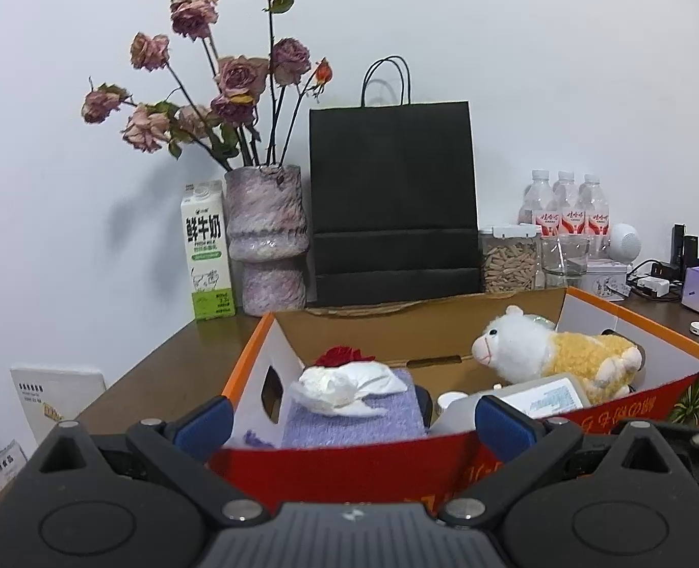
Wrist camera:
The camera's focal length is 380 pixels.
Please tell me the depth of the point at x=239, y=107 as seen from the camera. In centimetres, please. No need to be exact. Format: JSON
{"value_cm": 47}
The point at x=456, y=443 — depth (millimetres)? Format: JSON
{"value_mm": 152}
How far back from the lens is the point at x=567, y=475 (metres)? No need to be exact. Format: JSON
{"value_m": 0.08}
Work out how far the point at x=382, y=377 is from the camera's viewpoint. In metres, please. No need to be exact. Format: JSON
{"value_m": 0.26}
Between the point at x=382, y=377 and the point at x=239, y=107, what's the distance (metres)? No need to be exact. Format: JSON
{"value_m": 0.41}
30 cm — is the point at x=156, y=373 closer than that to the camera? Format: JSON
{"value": false}
